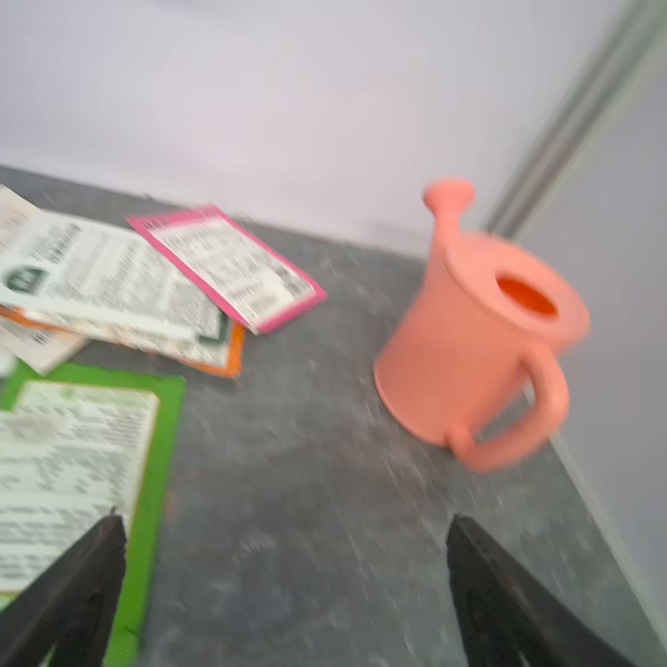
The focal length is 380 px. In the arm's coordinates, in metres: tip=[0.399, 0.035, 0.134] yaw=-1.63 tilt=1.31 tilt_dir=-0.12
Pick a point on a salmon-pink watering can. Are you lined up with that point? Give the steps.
Salmon-pink watering can: at (481, 332)
Where the gripper would land if lowered vertically: (224, 649)
Gap right in the image ~ 0.128 m
Gap up in the image ~ 0.134 m
Image right, in the arm's axes = (cos(yaw), sin(yaw)) = (cos(-1.63), sin(-1.63)) = (-0.059, -0.998)
Image up, in the arm's axes = (-sin(yaw), cos(yaw)) = (0.998, -0.059)
Move = gap right * image right + gap up * image up = 0.128 * (-0.059, -0.998) + 0.134 * (0.998, -0.059) = (0.126, -0.136) m
Target = tip + move = (0.399, 0.035) + (0.126, -0.136) = (0.525, -0.101) m
Distance to move = sqrt(0.126**2 + (-0.136)**2) = 0.185 m
Lined up (within 0.02 m)? 0.185 >= 0.02, so no
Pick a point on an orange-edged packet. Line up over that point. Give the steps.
Orange-edged packet: at (232, 364)
Where the gripper would land if lowered vertically: (224, 649)
Gap right in the image ~ -0.014 m, after correcting for the viewing angle (in raw pixels, the point is right of the landing spot)
Gap up in the image ~ 0.157 m
Image right, in the arm's axes = (cos(yaw), sin(yaw)) = (cos(-1.63), sin(-1.63)) = (-0.059, -0.998)
Image up, in the arm's axes = (-sin(yaw), cos(yaw)) = (0.998, -0.059)
Move = gap right * image right + gap up * image up = -0.014 * (-0.059, -0.998) + 0.157 * (0.998, -0.059) = (0.158, 0.005) m
Target = tip + move = (0.399, 0.035) + (0.158, 0.005) = (0.557, 0.040) m
Distance to move = sqrt(0.158**2 + 0.005**2) = 0.158 m
Lined up before moving (within 0.02 m)? 0.158 >= 0.02, so no
